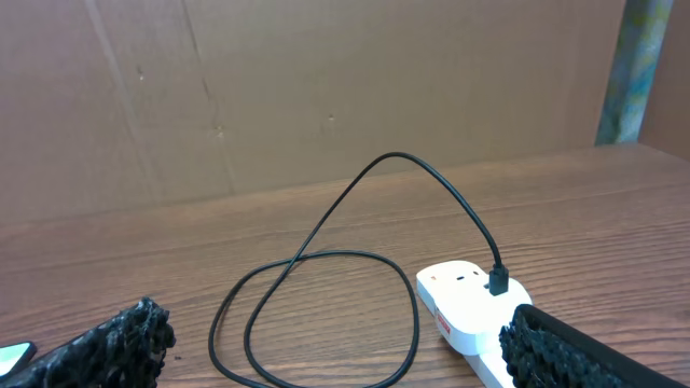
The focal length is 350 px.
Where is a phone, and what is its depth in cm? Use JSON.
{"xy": [17, 354], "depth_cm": 34.0}
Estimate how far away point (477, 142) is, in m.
0.626
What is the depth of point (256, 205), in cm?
59.1
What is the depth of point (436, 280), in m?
0.335
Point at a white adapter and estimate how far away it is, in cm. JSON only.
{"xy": [472, 313], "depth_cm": 26.0}
